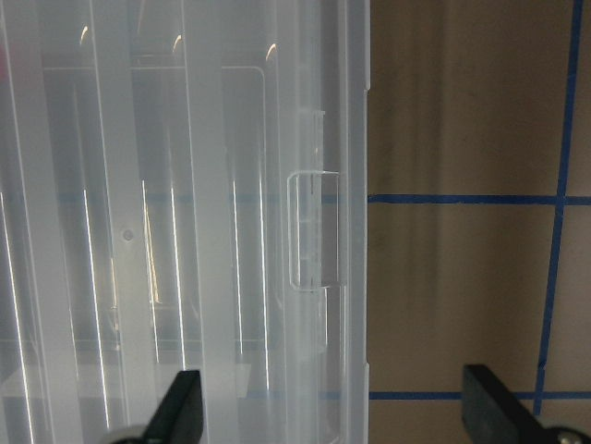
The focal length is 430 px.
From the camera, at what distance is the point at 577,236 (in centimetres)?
48.9

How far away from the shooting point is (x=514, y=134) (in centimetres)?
47.1

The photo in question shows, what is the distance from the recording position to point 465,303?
501 mm

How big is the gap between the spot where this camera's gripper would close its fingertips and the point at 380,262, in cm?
34.3

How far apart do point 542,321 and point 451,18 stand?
1.174ft

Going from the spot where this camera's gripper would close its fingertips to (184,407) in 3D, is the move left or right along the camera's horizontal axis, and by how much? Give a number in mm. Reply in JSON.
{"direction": "left", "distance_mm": 44}

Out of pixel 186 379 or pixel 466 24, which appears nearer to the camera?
pixel 186 379

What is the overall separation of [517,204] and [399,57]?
0.21m

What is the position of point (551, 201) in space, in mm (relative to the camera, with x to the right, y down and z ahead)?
(286, -23, 482)

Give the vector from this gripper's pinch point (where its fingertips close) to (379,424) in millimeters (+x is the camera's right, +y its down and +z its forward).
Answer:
(89, 189, 364)

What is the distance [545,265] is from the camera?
49.4cm

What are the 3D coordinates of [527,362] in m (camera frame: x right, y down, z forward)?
(0.275, 0.167, 0.512)

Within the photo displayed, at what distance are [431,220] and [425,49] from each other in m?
0.18

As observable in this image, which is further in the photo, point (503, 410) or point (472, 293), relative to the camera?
point (472, 293)

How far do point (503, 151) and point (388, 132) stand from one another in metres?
0.13

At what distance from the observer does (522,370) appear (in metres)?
0.51

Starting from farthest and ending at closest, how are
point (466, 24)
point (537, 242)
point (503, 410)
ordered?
point (537, 242), point (466, 24), point (503, 410)

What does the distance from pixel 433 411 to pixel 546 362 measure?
14.7 centimetres

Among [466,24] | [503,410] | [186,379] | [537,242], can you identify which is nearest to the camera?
[503,410]

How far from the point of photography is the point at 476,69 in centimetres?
46.0

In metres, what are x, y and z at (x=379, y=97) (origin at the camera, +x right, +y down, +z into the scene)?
(0.089, -0.134, 0.464)

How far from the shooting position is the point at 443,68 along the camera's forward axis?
0.46 meters

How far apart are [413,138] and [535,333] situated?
0.27m

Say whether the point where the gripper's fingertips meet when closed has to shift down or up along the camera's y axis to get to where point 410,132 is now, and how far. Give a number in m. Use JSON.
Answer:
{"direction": "up", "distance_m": 0.155}

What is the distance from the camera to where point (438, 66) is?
1.507 ft

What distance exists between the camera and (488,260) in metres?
0.49

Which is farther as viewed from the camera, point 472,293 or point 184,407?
point 472,293
